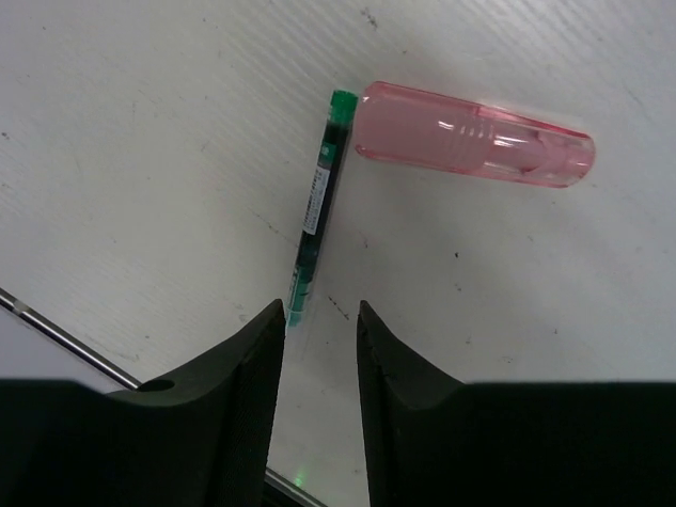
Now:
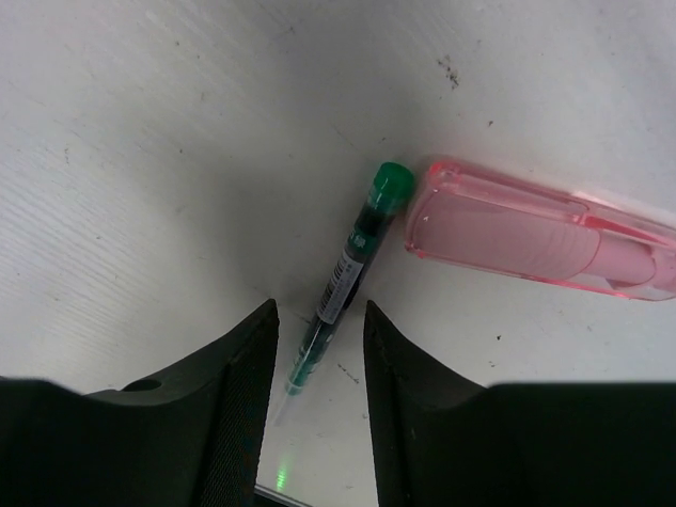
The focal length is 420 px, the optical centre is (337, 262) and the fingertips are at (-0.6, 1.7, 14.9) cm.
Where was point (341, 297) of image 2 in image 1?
[317, 204]
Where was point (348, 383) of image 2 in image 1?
[340, 320]
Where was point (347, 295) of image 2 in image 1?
[322, 202]
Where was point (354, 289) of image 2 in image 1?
[326, 197]
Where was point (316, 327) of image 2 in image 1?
[303, 244]
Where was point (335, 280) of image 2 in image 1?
[312, 190]
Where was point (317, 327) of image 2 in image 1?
[304, 243]
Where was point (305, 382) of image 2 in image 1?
[302, 307]
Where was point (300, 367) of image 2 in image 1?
[296, 289]
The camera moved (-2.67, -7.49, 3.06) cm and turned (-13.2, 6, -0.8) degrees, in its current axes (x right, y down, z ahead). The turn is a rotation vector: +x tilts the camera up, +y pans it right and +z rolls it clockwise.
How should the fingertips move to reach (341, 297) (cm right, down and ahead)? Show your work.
In image 1: (317, 204)
Lens distortion: small
With the camera's turn undone = (317, 204) rotated by (13.2, -6, 0.8) degrees = (271, 98)
Disparity in y = 98 − 297 = -199 px
Pixels from centre = 98 − 262 = -164 px
Depth = (focal length × move down − pixels from centre × move ahead) ÷ disparity = (420 × (-7.49) − (-164) × 3.06) ÷ (-199) = (-3145.8 − (-501.84)) ÷ (-199) = -2643.96 ÷ (-199) = 13.3 cm
Right of the camera = (x − centre x) × depth ÷ focal length = (341 − 337) × 13.3 ÷ 420 = 0.1 cm
Down from the camera = (y − centre y) × depth ÷ focal length = (297 − 262) × 13.3 ÷ 420 = 1.1 cm
From the fingertips = (right, down, depth) − fingertips = (0.1, 1.1, 13.3) − (-0.6, 1.7, 14.9) = (0.7, -0.6, -1.6) cm
Between the fingers? maybe
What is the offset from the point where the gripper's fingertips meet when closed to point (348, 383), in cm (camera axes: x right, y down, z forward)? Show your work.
In image 1: (340, 320)
Lens distortion: small
With the camera's turn undone = (340, 320) rotated by (13.2, -6, 0.8) degrees = (296, 222)
Disparity in y = 222 − 383 = -161 px
Pixels from centre = 222 − 262 = -40 px
Depth = (focal length × move down − pixels from centre × move ahead) ÷ disparity = (420 × (-7.49) − (-40) × 3.06) ÷ (-161) = (-3145.8 − (-122.4)) ÷ (-161) = -3023.4 ÷ (-161) = 18.8 cm
Right of the camera = (x − centre x) × depth ÷ focal length = (348 − 337) × 18.8 ÷ 420 = 0.5 cm
Down from the camera = (y − centre y) × depth ÷ focal length = (383 − 262) × 18.8 ÷ 420 = 5.4 cm
From the fingertips = (right, down, depth) − fingertips = (0.5, 5.4, 18.8) − (-0.6, 1.7, 14.9) = (1.1, 3.7, 3.9) cm
Between the fingers? no
